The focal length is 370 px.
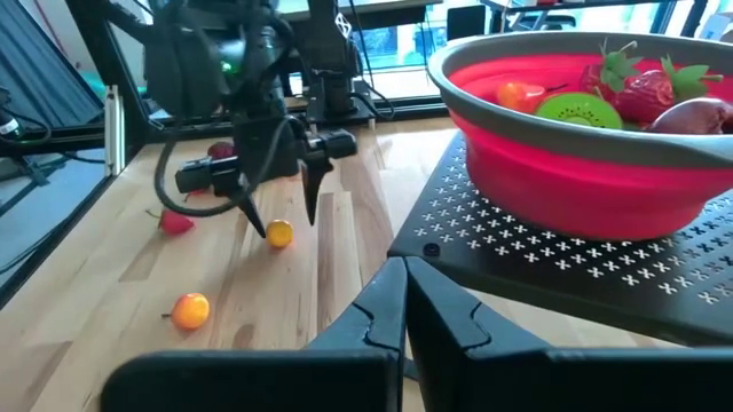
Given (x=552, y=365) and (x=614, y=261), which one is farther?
(x=614, y=261)

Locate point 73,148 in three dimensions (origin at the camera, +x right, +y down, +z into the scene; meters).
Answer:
(-0.549, -0.105, 0.671)

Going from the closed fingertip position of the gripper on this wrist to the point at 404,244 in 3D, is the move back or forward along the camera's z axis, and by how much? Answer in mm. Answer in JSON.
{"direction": "forward", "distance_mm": 109}

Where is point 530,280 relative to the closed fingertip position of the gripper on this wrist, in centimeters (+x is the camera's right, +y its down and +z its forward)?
(7.1, 2.0, 8.2)

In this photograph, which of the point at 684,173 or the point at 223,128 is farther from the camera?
the point at 223,128

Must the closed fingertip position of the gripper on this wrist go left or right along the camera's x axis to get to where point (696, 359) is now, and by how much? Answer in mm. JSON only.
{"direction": "right", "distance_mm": 20}

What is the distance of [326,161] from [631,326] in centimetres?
30.0

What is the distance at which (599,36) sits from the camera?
11.07 inches

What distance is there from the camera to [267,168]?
0.327 m

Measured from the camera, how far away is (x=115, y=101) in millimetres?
601

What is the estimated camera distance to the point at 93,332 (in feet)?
1.112

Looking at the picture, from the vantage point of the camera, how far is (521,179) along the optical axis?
19.0 cm

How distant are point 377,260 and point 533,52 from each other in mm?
244

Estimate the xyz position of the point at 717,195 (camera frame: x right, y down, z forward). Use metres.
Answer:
(0.158, -0.005, 0.169)

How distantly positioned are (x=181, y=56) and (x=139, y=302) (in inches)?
9.68

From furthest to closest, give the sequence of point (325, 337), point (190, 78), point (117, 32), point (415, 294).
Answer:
point (117, 32), point (190, 78), point (415, 294), point (325, 337)

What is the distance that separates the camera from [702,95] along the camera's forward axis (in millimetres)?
227

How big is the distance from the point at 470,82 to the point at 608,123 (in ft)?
0.328

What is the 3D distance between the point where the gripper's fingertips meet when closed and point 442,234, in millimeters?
119

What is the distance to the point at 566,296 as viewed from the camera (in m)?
0.183

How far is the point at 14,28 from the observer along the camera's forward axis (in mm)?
2315

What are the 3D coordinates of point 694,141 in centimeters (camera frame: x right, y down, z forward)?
(11.4, -2.3, 13.1)

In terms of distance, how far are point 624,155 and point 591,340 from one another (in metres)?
0.229

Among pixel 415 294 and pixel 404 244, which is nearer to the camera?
pixel 415 294

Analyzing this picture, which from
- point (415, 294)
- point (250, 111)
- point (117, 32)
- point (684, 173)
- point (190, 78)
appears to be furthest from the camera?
point (117, 32)

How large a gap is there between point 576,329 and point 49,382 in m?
0.444

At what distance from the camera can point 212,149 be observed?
1.805ft
